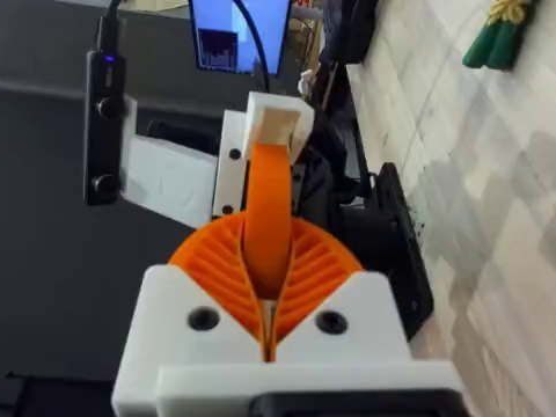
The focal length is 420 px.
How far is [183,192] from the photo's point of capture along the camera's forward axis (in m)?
0.322

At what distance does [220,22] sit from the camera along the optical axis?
1.581 meters

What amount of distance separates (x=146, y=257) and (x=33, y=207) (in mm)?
845

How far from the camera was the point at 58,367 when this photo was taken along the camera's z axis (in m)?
2.047

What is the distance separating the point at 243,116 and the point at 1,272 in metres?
2.622

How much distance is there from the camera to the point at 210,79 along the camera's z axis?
347.8cm

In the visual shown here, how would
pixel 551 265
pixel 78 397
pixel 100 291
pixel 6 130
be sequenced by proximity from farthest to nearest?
1. pixel 6 130
2. pixel 100 291
3. pixel 78 397
4. pixel 551 265

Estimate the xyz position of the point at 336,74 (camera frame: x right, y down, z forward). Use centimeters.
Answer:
(20.0, -46.2, 146.7)

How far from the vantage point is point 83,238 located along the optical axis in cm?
262.0

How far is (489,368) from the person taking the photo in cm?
29.3

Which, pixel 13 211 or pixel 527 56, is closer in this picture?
pixel 527 56

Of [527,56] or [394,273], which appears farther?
[394,273]

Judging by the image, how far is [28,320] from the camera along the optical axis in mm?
2180

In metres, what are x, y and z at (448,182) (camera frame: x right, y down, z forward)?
(0.148, -0.023, 0.377)

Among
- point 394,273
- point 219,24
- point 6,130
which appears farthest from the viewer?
point 6,130

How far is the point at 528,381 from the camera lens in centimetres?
25.7

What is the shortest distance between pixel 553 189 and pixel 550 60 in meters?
0.081

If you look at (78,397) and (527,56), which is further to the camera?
(78,397)

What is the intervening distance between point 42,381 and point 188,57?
8.295 feet

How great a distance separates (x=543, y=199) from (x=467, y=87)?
14.1 centimetres

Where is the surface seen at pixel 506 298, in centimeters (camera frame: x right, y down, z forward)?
(14.8, 5.8, 28.4)

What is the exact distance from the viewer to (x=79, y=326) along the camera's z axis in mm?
2216

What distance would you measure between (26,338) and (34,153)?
149.1 cm
